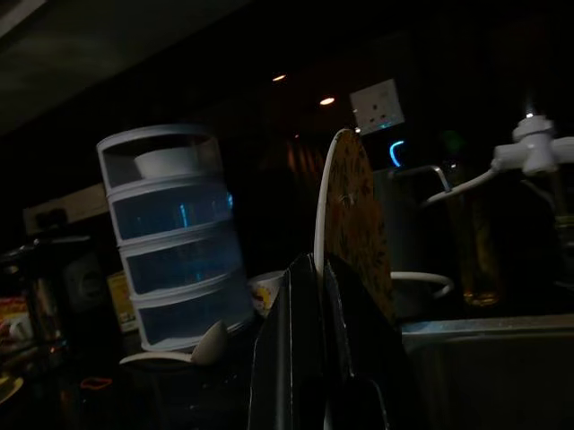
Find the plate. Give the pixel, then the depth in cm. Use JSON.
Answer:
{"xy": [352, 224], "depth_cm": 16.7}

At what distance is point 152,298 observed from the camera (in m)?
0.639

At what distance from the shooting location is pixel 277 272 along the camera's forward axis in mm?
730

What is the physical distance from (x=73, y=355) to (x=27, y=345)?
0.106 metres

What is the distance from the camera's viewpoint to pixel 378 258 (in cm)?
19.8

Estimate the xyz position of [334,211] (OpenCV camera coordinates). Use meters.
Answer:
(0.018, 0.001, 0.138)

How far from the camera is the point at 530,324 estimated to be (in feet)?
1.589

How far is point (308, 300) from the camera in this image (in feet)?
0.271

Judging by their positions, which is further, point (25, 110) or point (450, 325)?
point (25, 110)

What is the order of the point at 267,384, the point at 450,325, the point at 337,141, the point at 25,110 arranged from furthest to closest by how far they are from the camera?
the point at 25,110
the point at 450,325
the point at 337,141
the point at 267,384

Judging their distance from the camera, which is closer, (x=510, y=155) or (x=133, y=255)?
(x=510, y=155)

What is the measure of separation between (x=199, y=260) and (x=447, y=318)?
431mm

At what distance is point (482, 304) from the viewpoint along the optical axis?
53.9 centimetres

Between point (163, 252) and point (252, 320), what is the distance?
0.702 ft

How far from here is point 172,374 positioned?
554 millimetres

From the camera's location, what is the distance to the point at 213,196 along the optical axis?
713 mm

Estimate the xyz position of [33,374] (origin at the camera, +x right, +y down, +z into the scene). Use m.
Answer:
(-0.479, 0.317, 0.684)

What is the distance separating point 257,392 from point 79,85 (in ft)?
3.446
